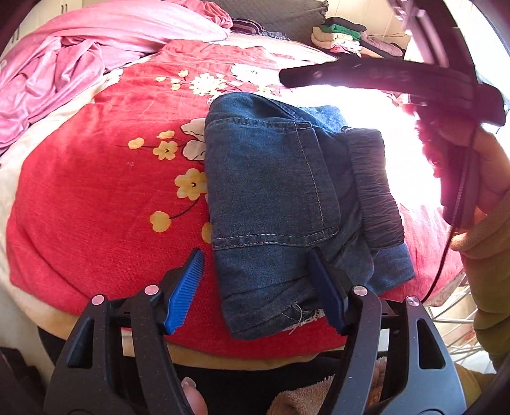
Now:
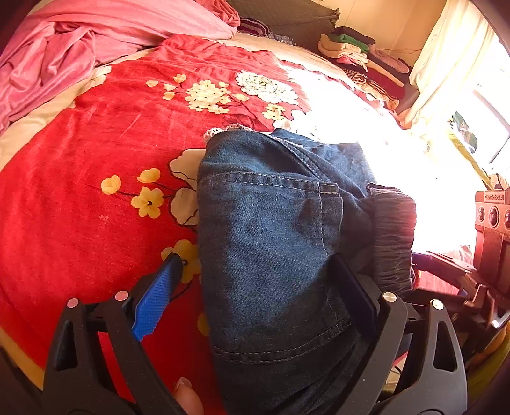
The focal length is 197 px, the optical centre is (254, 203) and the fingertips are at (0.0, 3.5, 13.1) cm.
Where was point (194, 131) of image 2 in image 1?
[199, 108]
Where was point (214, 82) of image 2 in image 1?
[213, 74]
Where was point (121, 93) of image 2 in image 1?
[135, 88]
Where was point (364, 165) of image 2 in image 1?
[341, 121]
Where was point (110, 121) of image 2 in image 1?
[129, 107]
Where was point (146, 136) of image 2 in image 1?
[161, 113]
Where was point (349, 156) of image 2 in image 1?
[327, 114]
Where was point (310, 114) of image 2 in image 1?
[296, 91]
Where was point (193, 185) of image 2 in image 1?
[200, 138]
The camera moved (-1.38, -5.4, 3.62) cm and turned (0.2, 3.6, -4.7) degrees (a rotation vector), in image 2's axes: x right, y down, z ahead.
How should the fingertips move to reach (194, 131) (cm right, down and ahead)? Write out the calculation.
In image 1: (199, 108)
Lens distortion: too large to triangulate
Depth by eye ≈ 18.4 cm
Right of the camera ≈ -6.0 cm
Down from the camera ≈ -7.3 cm
From the fingertips = (right, down, depth) - fingertips = (-6.0, -7.3, 18.4) - (0.0, 3.5, 13.1) = (-6.0, -10.8, 5.3) cm
Would the fingertips close on that exact spot? no
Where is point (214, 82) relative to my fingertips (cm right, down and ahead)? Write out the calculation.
In image 1: (213, 74)
Lens distortion: too large to triangulate
Depth by eye ≈ 25.3 cm
Right of the camera ≈ -5.9 cm
Down from the camera ≈ -18.3 cm
From the fingertips = (right, down, depth) - fingertips = (-5.9, -18.3, 25.3) - (0.0, 3.5, 13.1) = (-5.9, -21.8, 12.2) cm
Would the fingertips close on that exact spot? no
